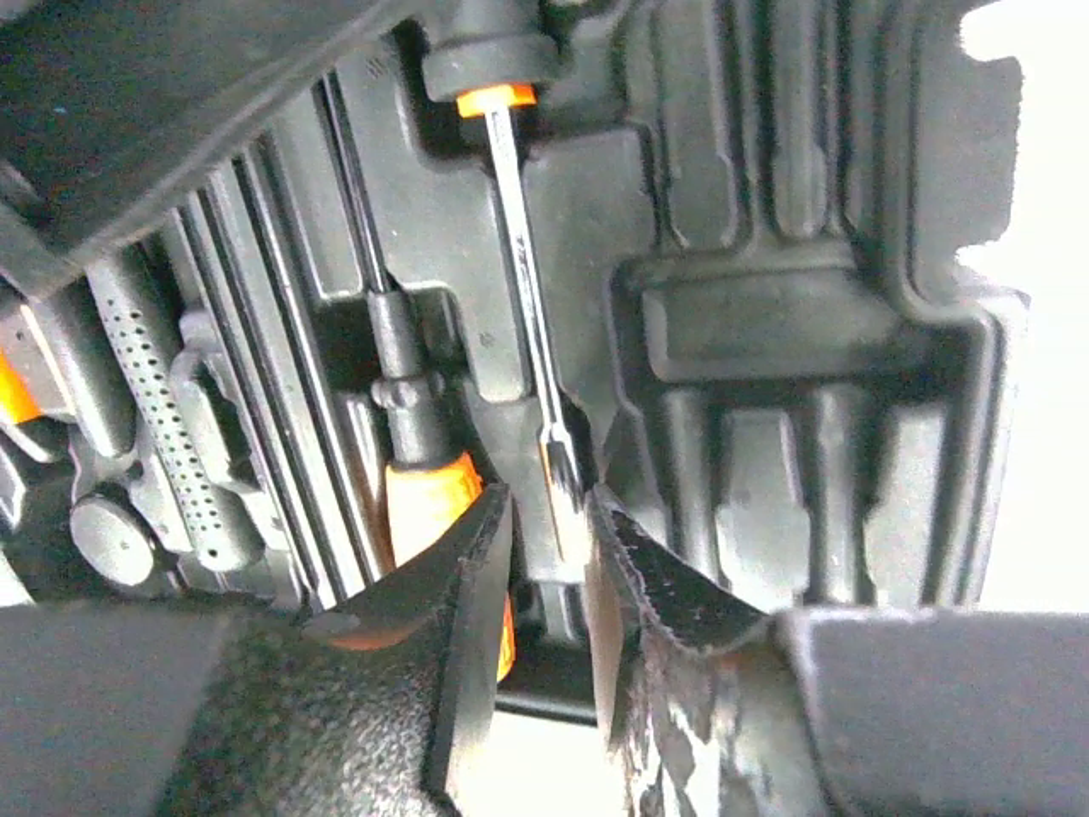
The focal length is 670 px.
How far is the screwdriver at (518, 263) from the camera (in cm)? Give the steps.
Actual size ~ 9.7 cm
Endpoints: (494, 85), (553, 524)
Size in the image = sqrt((553 - 494)**2 + (524 - 85)**2) = 443 px
Depth = focal length * actual size / size in the image = 670 * 9.7 / 443 = 14.7 cm
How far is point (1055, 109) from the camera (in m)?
0.12
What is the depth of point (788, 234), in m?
0.12
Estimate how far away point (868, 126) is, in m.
0.10
